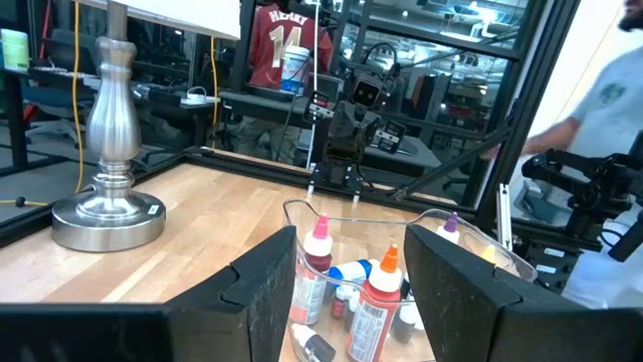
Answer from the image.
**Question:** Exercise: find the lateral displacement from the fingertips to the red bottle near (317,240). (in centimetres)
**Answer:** For the red bottle near (317,240): 1.7 cm left.

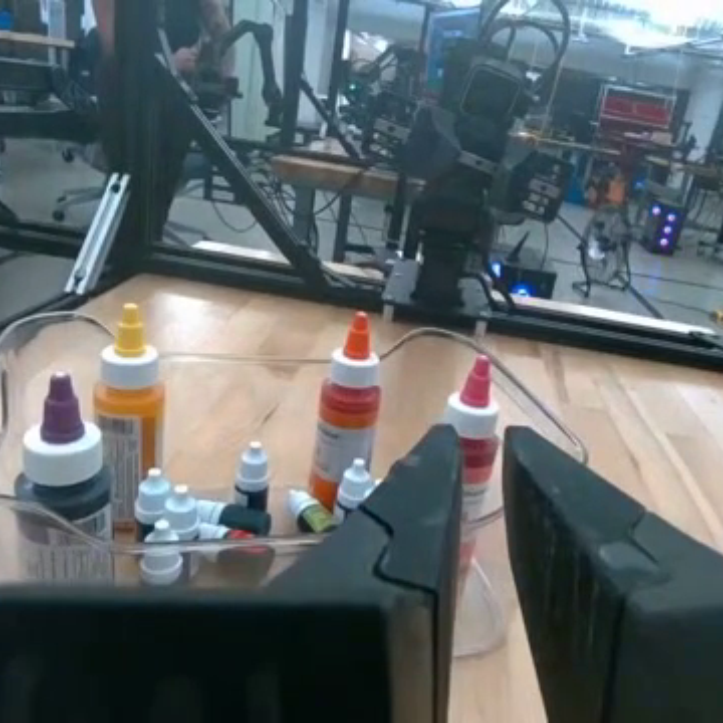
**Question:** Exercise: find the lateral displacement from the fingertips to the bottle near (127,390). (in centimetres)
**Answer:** For the bottle near (127,390): 14.9 cm left.

